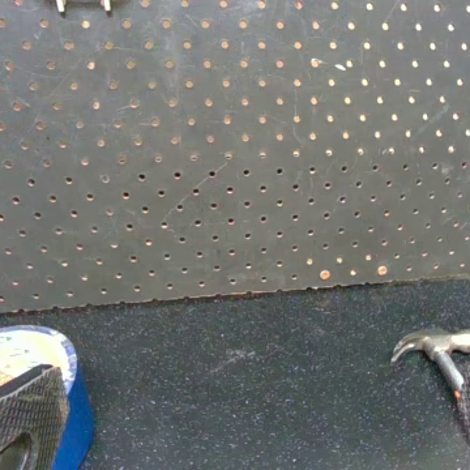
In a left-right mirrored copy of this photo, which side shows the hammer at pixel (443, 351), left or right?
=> left
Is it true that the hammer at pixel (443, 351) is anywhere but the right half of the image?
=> no
